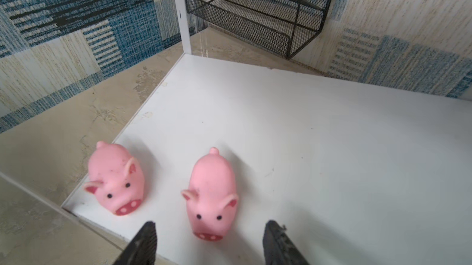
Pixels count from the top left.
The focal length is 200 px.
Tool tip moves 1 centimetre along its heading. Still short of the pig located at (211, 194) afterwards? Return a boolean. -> True
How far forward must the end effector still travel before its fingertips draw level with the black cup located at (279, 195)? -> There isn't a black cup in this view.
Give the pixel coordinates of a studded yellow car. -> This photo doesn't show any studded yellow car.
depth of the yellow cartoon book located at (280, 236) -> I don't see a yellow cartoon book.
